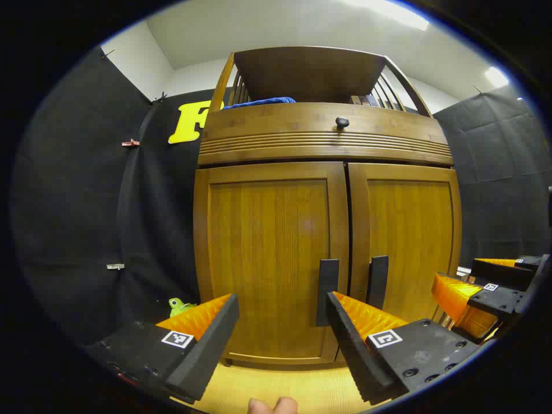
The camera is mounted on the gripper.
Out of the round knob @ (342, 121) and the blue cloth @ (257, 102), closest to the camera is the round knob.
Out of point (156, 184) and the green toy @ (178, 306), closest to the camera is the green toy @ (178, 306).
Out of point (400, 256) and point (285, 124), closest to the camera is point (400, 256).
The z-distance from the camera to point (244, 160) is three hundred thirty-seven millimetres.
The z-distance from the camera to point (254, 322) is three hundred six millimetres.
